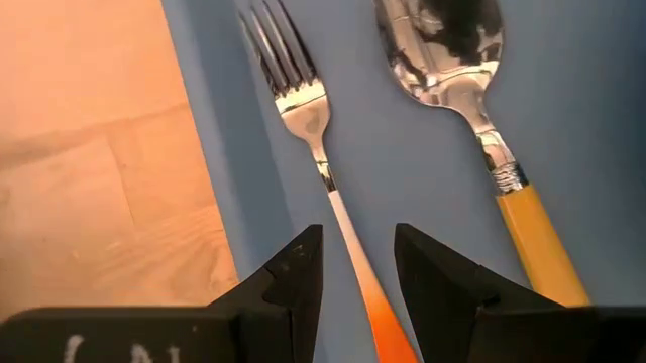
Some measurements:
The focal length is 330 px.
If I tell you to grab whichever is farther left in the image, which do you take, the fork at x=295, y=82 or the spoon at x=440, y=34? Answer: The fork
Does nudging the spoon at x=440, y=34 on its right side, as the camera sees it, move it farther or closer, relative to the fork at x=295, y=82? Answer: Closer
